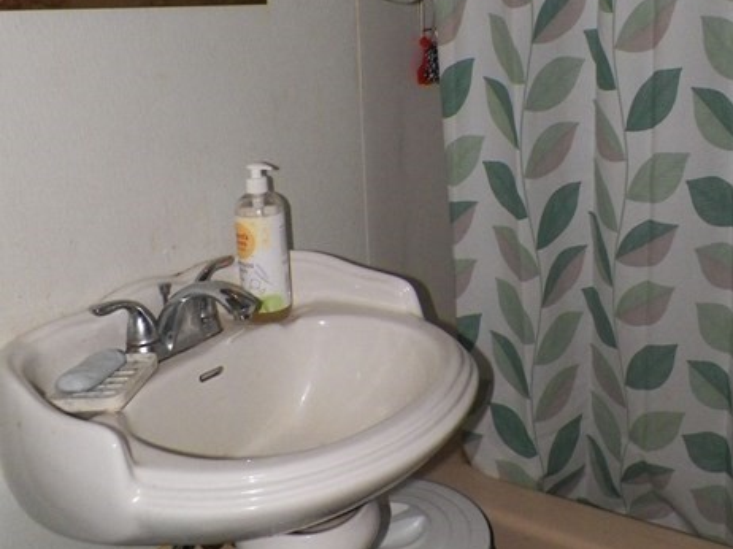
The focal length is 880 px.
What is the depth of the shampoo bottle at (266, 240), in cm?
124.5
